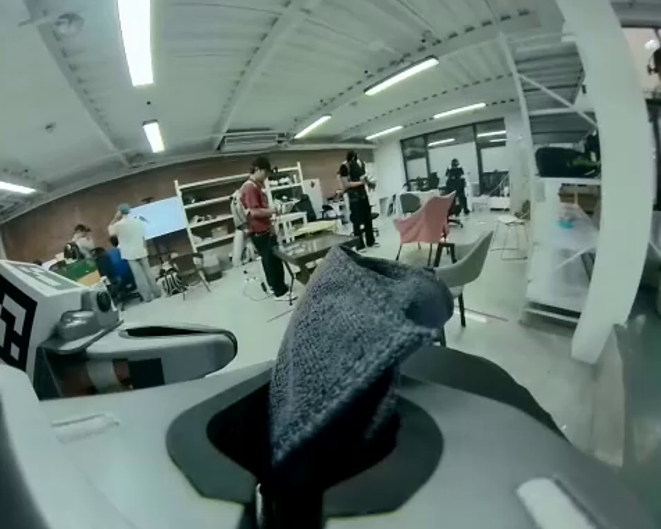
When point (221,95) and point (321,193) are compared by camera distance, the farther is point (321,193).
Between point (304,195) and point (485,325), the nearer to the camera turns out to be point (485,325).
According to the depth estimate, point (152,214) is 11 ft from the camera.
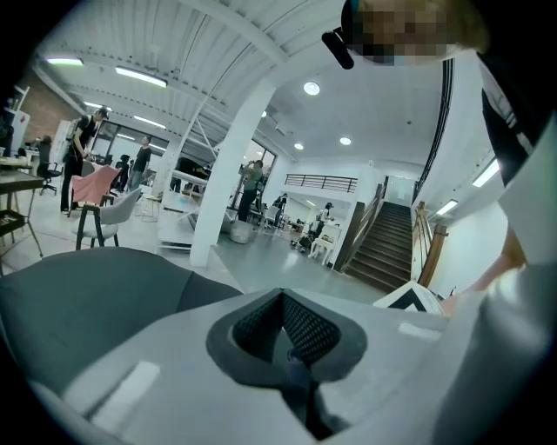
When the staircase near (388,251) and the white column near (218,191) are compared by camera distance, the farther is the staircase.
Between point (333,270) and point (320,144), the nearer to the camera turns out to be point (333,270).
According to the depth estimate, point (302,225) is 26 ft from the camera.
